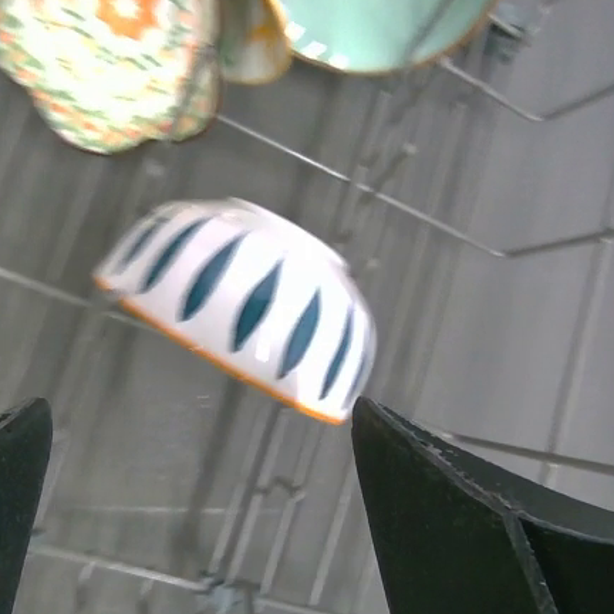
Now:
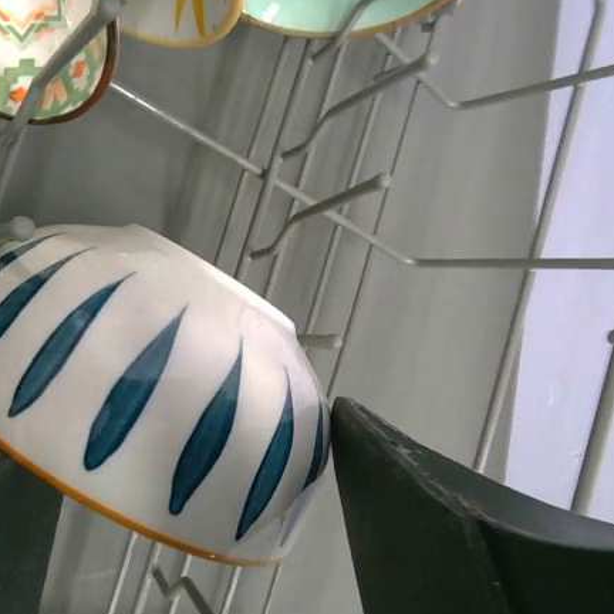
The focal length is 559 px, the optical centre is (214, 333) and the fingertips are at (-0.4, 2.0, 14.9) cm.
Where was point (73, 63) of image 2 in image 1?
[195, 100]
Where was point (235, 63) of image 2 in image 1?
[333, 106]
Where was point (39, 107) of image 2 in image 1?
[178, 133]
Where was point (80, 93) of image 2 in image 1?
[203, 120]
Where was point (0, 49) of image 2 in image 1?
[155, 103]
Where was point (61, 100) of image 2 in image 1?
[192, 126]
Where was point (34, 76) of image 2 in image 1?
[173, 113]
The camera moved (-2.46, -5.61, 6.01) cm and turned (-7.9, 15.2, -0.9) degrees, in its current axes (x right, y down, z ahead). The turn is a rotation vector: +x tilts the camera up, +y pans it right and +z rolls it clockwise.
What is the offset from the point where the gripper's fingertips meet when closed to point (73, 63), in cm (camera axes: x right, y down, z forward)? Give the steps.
Match in image 1: (195, 100)
Lens distortion: small
Corrected for the turn = (195, 100) rotated by (7.9, -15.2, 0.9) degrees = (39, -12)
Shift in y = -12 − 63 = -75 px
Pixels from centre = -12 − 333 = -345 px
Depth = (focal length × move down − pixels from centre × move ahead) / shift = (559 × (-5.61) − (-345) × 6.01) / (-75) = (-3135.99 − (-2073.45)) / (-75) = -1062.54 / (-75) = 14.2 cm
Right of the camera = (x − centre x) × depth / focal length = (73 − 214) × 14.2 / 559 = -3.6 cm
Down from the camera = (y − centre y) × depth / focal length = (63 − 333) × 14.2 / 559 = -6.9 cm
Offset = (right, down, depth) − fingertips = (-3.6, -6.9, 14.2) − (-0.4, 2.0, 14.9) = (-3.2, -8.9, -0.7) cm
Would closing now pinch that exact spot? no
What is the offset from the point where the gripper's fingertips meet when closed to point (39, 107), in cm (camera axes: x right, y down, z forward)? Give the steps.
Match in image 1: (178, 133)
Lens distortion: small
Corrected for the turn = (178, 133) rotated by (7.9, -15.2, 0.9) degrees = (19, 24)
Shift in y = 24 − 107 = -83 px
Pixels from centre = 24 − 333 = -309 px
Depth = (focal length × move down − pixels from centre × move ahead) / shift = (559 × (-5.61) − (-309) × 6.01) / (-83) = (-3135.99 − (-1857.09)) / (-83) = -1278.9 / (-83) = 15.4 cm
Right of the camera = (x − centre x) × depth / focal length = (39 − 214) × 15.4 / 559 = -4.8 cm
Down from the camera = (y − centre y) × depth / focal length = (107 − 333) × 15.4 / 559 = -6.2 cm
Offset = (right, down, depth) − fingertips = (-4.8, -6.2, 15.4) − (-0.4, 2.0, 14.9) = (-4.4, -8.2, 0.5) cm
Would closing now pinch that exact spot? no
